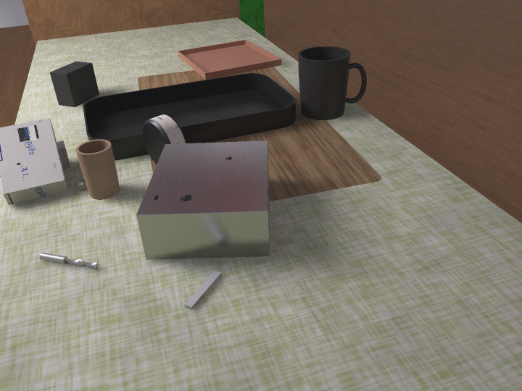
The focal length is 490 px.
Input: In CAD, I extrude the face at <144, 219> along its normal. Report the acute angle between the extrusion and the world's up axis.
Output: ~90 degrees
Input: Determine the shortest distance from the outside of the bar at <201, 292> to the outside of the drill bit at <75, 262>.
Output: ~13.5 cm
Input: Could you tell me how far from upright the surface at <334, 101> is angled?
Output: ~4 degrees
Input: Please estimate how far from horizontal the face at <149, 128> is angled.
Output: ~90 degrees
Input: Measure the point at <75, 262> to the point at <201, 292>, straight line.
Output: ~17.3 cm
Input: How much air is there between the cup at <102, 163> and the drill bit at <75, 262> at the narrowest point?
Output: ~13.6 cm
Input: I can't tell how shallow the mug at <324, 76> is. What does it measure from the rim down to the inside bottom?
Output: ~11.5 cm
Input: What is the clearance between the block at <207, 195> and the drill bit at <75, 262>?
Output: ~5.7 cm
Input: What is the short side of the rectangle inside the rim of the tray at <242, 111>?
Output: ~22.1 cm
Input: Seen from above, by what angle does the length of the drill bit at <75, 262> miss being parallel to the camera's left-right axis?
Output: ~17 degrees
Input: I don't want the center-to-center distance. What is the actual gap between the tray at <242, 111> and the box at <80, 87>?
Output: ~9.0 cm
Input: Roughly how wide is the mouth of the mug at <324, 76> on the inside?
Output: ~8.9 cm
